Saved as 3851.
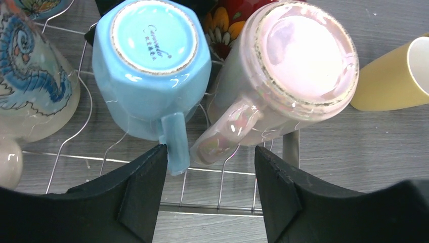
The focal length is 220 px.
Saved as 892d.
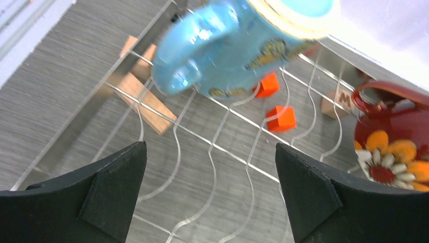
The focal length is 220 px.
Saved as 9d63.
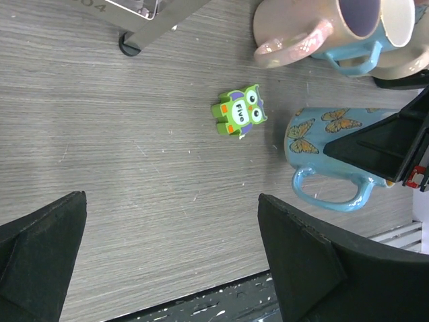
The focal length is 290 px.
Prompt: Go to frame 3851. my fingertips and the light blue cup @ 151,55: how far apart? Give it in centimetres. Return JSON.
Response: {"answer_cm": 7.0}

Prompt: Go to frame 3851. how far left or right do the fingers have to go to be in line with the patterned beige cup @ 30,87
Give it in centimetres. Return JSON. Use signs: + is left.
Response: {"left_cm": 11.0}

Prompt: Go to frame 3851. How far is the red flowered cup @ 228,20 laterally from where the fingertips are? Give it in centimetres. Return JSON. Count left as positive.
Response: {"left_cm": -1.5}

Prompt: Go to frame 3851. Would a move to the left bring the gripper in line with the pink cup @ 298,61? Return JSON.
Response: {"answer": false}

